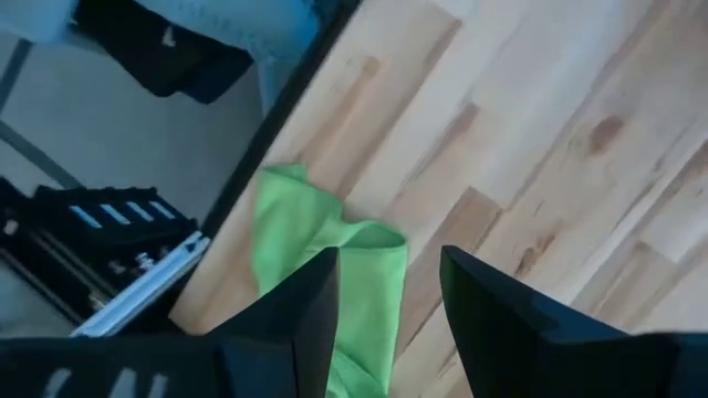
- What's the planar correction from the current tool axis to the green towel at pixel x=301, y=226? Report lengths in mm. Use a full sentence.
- The alignment correction needed for the green towel at pixel x=301, y=226 in gripper coordinates is 64 mm left and 90 mm down.
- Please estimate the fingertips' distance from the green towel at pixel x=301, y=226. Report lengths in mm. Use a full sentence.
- The Euclidean distance from the gripper fingertips to the green towel at pixel x=301, y=226 is 248 mm.
